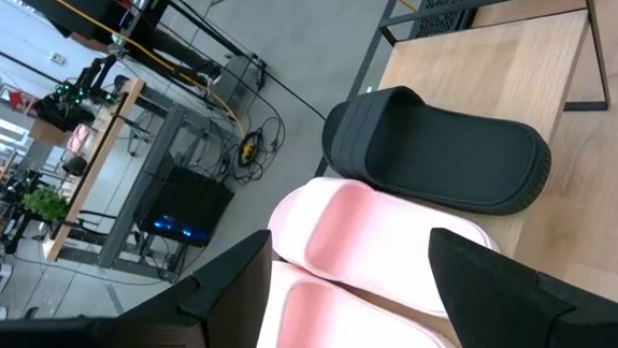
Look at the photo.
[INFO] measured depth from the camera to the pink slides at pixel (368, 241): 0.30 m.
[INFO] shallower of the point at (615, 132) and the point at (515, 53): The point at (515, 53).
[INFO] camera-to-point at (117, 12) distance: 2.30 m.
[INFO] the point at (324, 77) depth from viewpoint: 2.29 m.
